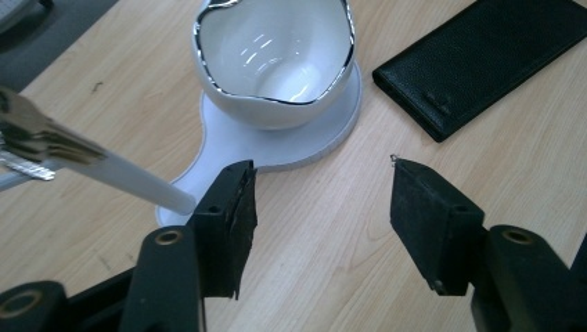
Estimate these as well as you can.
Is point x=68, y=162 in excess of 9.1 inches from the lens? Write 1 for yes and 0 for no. 0
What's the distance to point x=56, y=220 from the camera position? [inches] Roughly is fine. 12 inches
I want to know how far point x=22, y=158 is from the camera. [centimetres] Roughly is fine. 12 centimetres
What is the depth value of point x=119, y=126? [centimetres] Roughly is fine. 34 centimetres
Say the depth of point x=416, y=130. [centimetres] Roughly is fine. 28 centimetres
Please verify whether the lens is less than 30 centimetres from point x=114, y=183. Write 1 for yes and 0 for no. 1
